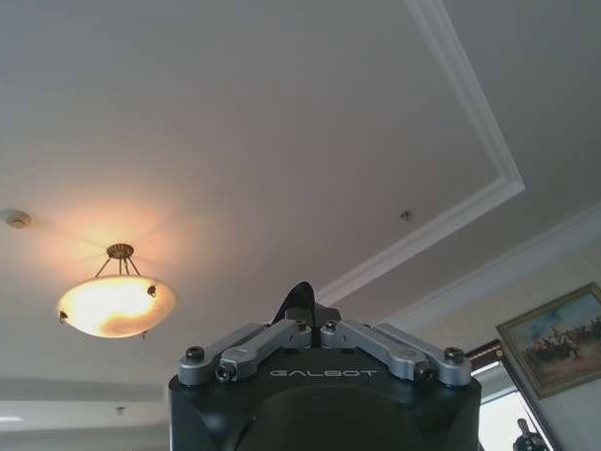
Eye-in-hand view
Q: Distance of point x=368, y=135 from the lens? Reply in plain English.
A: 1.98 metres or so.
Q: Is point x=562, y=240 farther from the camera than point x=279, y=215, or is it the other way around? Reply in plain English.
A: Probably point x=562, y=240.
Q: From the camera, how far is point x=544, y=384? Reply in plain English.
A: The camera is 2.94 metres from point x=544, y=384.
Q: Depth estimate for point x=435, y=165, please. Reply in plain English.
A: Around 2.34 metres.
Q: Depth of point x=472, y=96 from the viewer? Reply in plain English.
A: 1.90 metres.
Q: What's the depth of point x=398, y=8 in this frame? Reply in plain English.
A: It's about 1.50 metres away.
